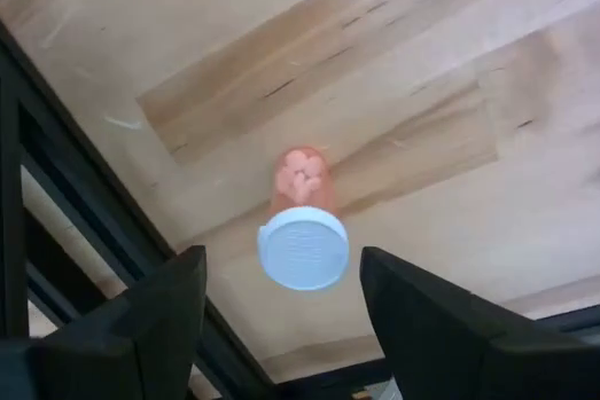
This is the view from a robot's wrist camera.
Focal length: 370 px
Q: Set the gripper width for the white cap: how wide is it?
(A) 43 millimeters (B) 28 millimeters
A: B
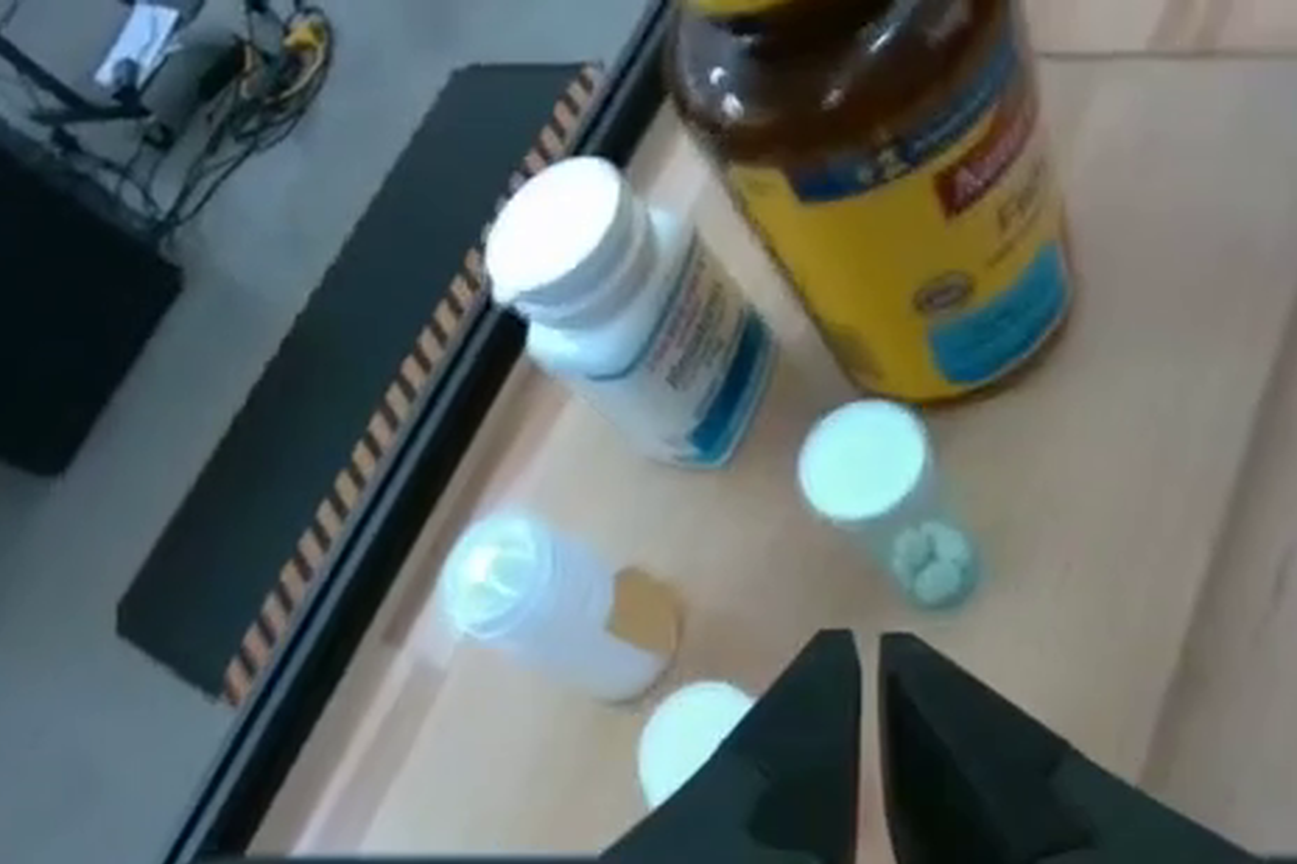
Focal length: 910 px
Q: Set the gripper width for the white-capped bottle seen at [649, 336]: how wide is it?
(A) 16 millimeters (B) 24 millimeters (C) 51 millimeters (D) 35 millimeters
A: C
